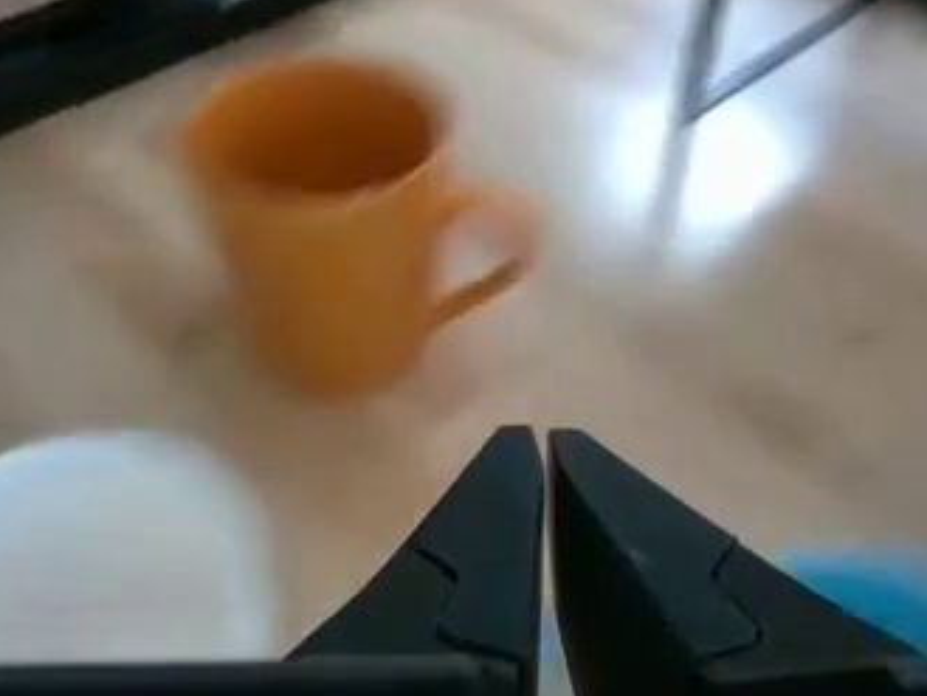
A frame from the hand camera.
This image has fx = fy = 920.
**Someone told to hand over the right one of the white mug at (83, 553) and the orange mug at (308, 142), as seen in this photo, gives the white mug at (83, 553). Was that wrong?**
yes

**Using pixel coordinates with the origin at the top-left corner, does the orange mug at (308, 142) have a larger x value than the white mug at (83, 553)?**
yes

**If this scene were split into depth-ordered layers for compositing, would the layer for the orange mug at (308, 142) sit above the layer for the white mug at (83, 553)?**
no

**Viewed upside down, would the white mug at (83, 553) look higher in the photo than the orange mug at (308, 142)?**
yes

